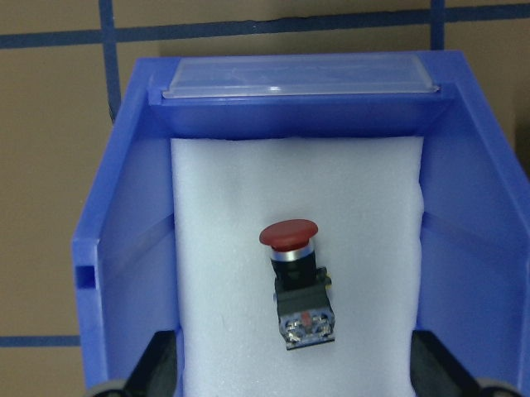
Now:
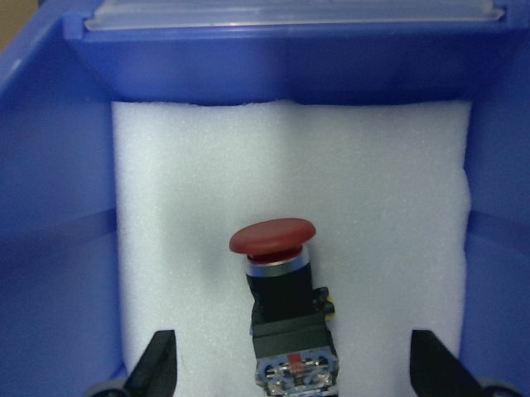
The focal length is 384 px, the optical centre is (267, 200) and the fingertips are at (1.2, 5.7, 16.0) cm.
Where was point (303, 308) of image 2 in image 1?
[310, 281]
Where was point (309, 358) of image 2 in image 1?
[315, 315]
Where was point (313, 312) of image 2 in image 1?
[317, 284]
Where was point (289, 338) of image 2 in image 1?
[301, 302]
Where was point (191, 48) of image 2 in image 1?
[233, 109]
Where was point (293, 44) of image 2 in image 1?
[302, 107]
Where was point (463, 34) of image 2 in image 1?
[413, 100]
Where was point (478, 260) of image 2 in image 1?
[429, 245]
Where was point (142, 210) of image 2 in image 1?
[193, 214]
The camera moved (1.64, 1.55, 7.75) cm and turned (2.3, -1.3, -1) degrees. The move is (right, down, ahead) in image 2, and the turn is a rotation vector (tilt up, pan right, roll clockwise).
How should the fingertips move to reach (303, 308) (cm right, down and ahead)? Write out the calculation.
Match in image 1: (310, 281)
Lens distortion: small
With the camera's turn undone = (310, 281) rotated by (-2.3, 1.3, 1) degrees = (318, 298)
Parallax in x = 318 − 303 = 15 px
Pixels from centre = 318 − 267 = 51 px
Depth = (focal length × move right − pixels from centre × move ahead) / parallax = (384 × 1.64 − 51 × 7.75) / 15 = (629.76 − 395.25) / 15 = 234.51 / 15 = 15.6 cm
Right of the camera = (x − centre x) × depth / focal length = (303 − 267) × 15.6 / 384 = 1.5 cm
Down from the camera = (y − centre y) × depth / focal length = (308 − 200) × 15.6 / 384 = 4.4 cm
Offset = (right, down, depth) − fingertips = (1.5, 4.4, 15.6) − (1.2, 5.7, 16.0) = (0.3, -1.3, -0.4) cm
Between the fingers? maybe
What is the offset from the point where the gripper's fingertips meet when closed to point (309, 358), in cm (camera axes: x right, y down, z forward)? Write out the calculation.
Match in image 1: (315, 315)
Lens distortion: small
With the camera's turn undone = (315, 315) rotated by (-2.3, 1.3, 1) degrees = (322, 333)
Parallax in y = 333 − 358 = -25 px
Pixels from centre = 333 − 200 = 133 px
Depth = (focal length × move down − pixels from centre × move ahead) / parallax = (384 × 1.55 − 133 × 7.75) / (-25) = (595.2 − 1030.75) / (-25) = -435.55 / (-25) = 17.4 cm
Right of the camera = (x − centre x) × depth / focal length = (309 − 267) × 17.4 / 384 = 1.9 cm
Down from the camera = (y − centre y) × depth / focal length = (358 − 200) × 17.4 / 384 = 7.2 cm
Offset = (right, down, depth) − fingertips = (1.9, 7.2, 17.4) − (1.2, 5.7, 16.0) = (0.7, 1.5, 1.4) cm
Between the fingers? maybe
